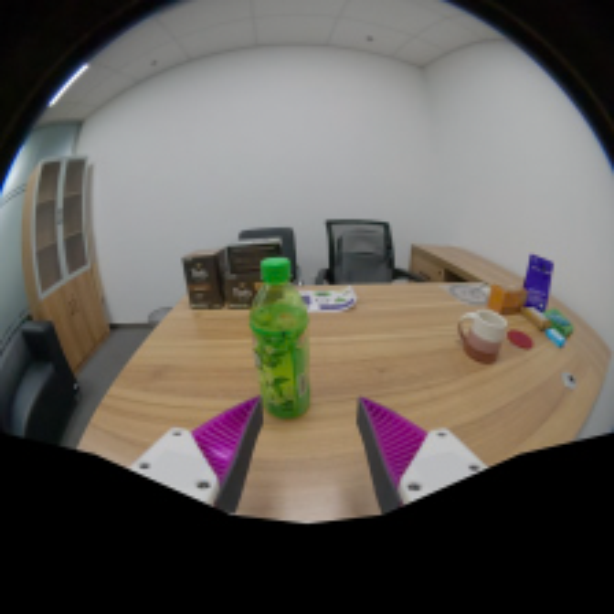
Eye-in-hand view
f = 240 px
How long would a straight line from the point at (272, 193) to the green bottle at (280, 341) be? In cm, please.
About 158.7 centimeters, straight-line.
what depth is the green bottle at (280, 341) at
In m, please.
That's 0.239 meters.
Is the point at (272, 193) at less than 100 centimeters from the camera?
no
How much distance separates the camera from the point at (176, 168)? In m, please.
Roughly 1.405 meters from the viewpoint.
